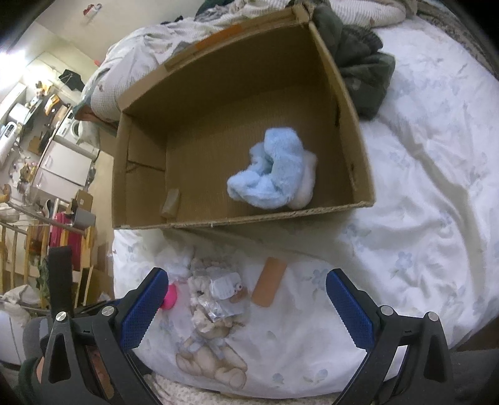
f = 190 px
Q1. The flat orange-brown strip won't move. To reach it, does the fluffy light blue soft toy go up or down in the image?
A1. Down

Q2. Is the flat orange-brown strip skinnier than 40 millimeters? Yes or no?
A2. Yes

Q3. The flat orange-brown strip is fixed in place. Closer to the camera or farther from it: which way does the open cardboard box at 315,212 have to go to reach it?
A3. Farther

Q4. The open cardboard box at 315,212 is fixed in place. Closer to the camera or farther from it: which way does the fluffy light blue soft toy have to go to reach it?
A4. Closer

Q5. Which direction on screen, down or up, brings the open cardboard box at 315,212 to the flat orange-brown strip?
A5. Down

